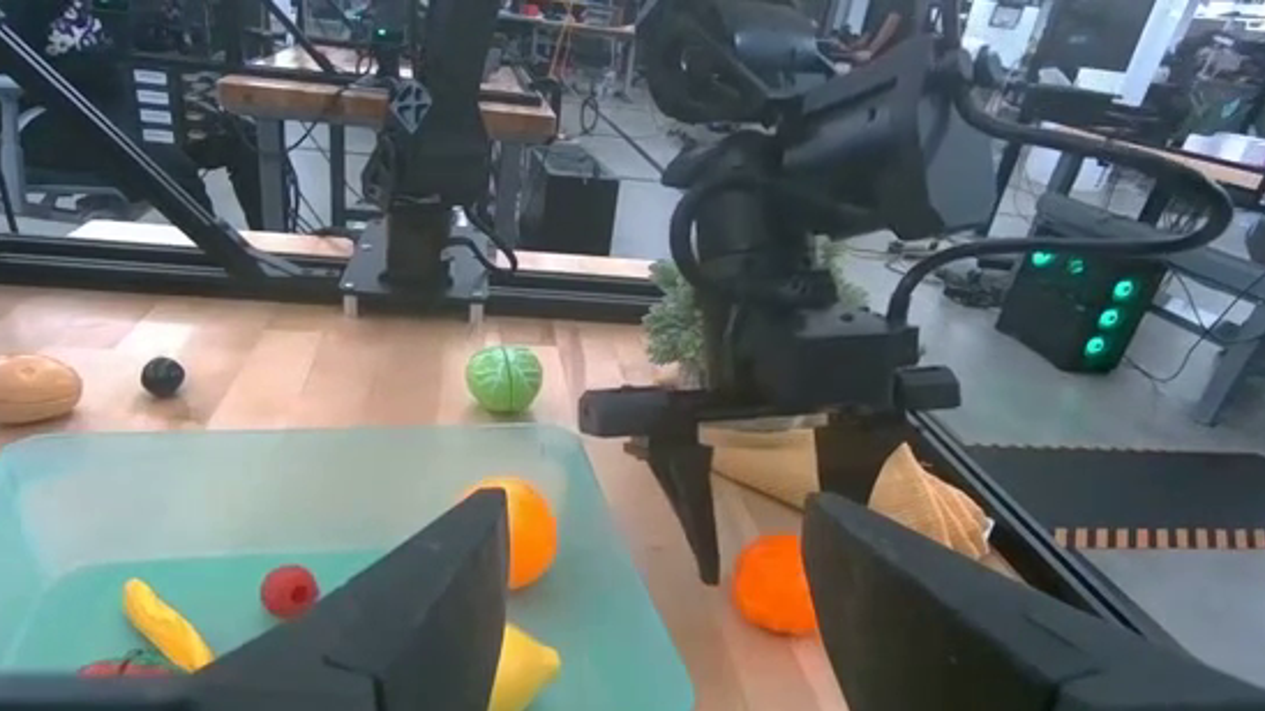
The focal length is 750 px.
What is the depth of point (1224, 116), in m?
3.081
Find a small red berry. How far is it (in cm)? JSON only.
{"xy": [289, 587], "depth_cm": 33.2}
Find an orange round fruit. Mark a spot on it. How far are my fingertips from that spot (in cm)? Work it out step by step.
Where the fingertips would meet: at (645, 536), depth ≈ 10.9 cm
Orange round fruit: at (772, 589), depth ≈ 35.6 cm
Ahead = object depth − fingertip depth = 35.6 − 10.9 = 24.7 cm
Right of the fingertips ≈ 8.5 cm
Down from the fingertips ≈ 6.7 cm
Total distance = √(ahead² + right² + down²) = √(24.7² + 8.5² + 6.7²) = 27.0 cm
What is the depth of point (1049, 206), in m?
3.219
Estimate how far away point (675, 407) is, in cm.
33.9
